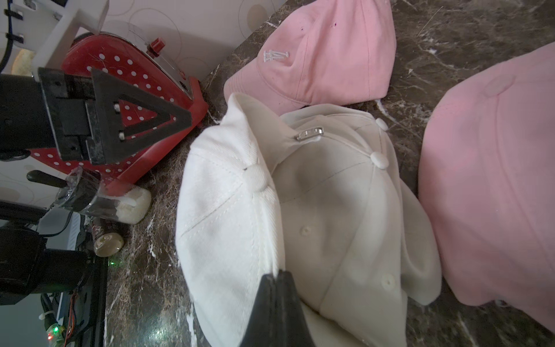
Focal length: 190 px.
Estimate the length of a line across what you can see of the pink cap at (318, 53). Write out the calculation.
True span ≈ 21.2 cm
Edge pixels: (245, 66), (395, 41)
Span in pixels = sqrt((395 - 245)^2 + (66 - 41)^2) = 152 px
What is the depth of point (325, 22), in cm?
22.5
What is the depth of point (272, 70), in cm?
27.3
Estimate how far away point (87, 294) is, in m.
0.327
